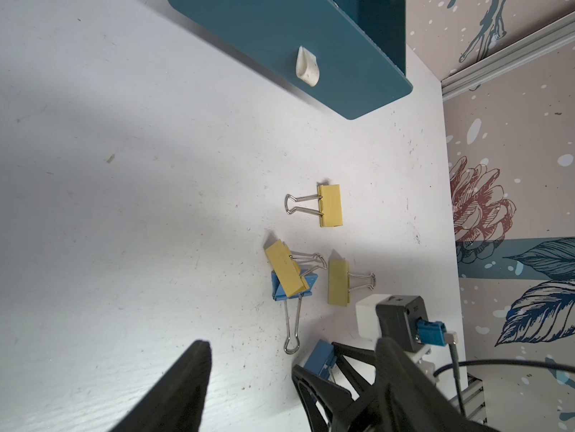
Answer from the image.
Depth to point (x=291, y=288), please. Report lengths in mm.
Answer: I'd say 235 millimeters.
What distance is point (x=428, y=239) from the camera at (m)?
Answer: Around 0.494 meters.
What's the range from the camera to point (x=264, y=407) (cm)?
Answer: Around 23.8 centimeters.
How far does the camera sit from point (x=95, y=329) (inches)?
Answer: I'd estimate 6.8 inches.
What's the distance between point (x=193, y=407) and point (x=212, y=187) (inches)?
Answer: That's roughly 7.0 inches.
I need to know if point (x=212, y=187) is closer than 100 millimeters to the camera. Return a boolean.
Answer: false
